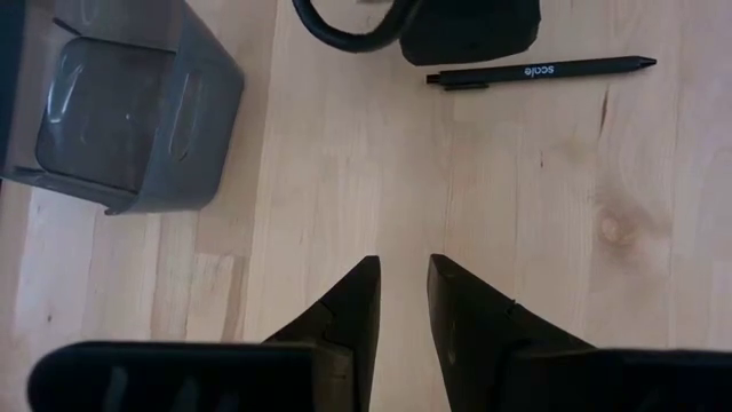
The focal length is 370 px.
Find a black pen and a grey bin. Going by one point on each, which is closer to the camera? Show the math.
Black pen: at (474, 78), depth ≈ 25.5 cm
Grey bin: at (122, 78), depth ≈ 30.9 cm
Compare the depths: 25.5 < 30.9
Closer to the camera: black pen
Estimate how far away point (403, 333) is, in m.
0.26
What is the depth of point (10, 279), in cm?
31.5
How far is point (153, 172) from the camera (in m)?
0.21
